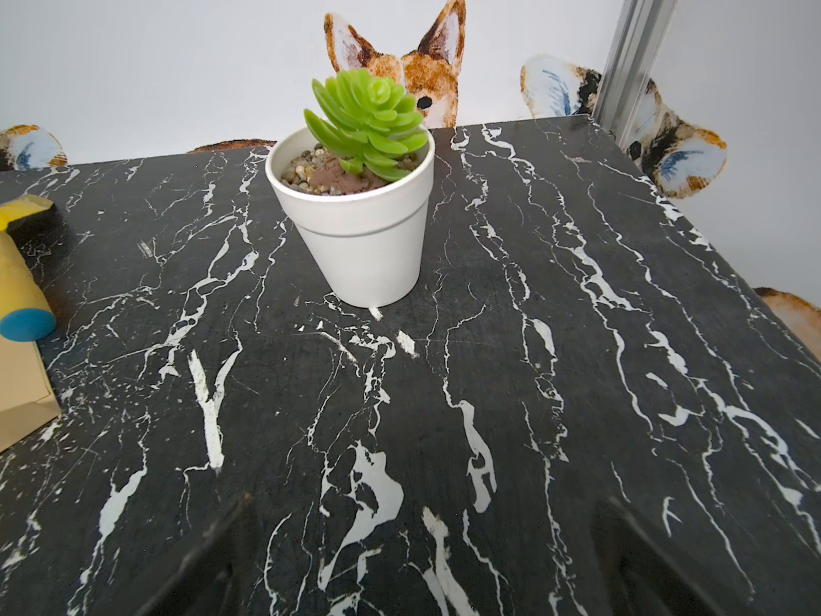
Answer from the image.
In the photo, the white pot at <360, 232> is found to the left of the gripper.
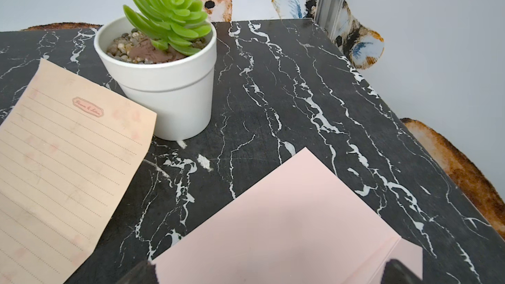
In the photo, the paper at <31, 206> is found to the left of the gripper.
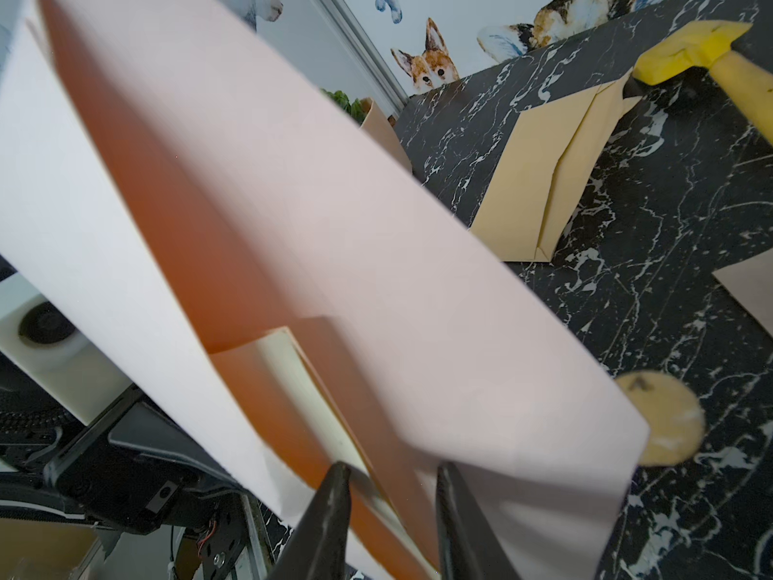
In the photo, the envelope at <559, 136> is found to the right of the gripper.
